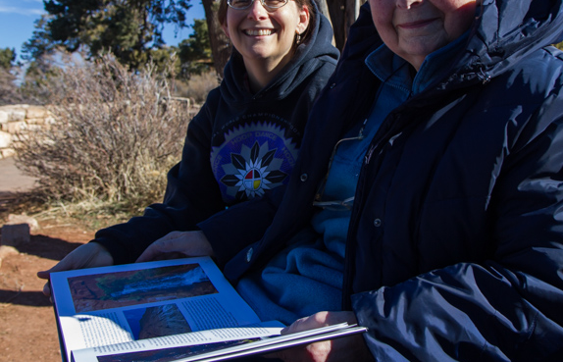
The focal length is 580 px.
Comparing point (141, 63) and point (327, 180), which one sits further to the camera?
point (141, 63)

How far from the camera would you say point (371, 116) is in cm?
160

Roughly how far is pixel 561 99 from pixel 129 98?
232 inches

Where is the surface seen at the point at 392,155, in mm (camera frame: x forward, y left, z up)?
(1273, -246, 56)

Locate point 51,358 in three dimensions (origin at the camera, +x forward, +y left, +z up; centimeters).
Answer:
(326, 121, -94)

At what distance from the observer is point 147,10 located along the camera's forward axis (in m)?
16.2

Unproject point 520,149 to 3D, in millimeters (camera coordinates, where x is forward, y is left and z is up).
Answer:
(1096, -461, 60)

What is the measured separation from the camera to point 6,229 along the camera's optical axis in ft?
16.8

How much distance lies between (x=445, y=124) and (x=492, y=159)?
0.48 ft

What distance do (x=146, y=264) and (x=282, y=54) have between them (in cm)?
91

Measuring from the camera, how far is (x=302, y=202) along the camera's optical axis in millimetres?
1612

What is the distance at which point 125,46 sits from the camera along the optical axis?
1585cm

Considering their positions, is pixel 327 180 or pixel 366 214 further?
pixel 327 180

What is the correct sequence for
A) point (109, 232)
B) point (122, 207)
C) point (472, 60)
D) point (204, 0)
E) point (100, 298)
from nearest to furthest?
point (472, 60)
point (100, 298)
point (109, 232)
point (122, 207)
point (204, 0)

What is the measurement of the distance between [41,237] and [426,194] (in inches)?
190

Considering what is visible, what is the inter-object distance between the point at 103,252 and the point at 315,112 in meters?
0.77

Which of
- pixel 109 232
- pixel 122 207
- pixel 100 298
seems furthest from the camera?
pixel 122 207

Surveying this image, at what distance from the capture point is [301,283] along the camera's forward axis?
150 cm

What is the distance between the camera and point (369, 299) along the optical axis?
3.68ft

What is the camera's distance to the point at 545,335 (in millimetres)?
1037

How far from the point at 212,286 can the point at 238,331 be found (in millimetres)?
406

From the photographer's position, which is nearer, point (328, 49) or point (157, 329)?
point (157, 329)

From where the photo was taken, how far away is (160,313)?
1.36m
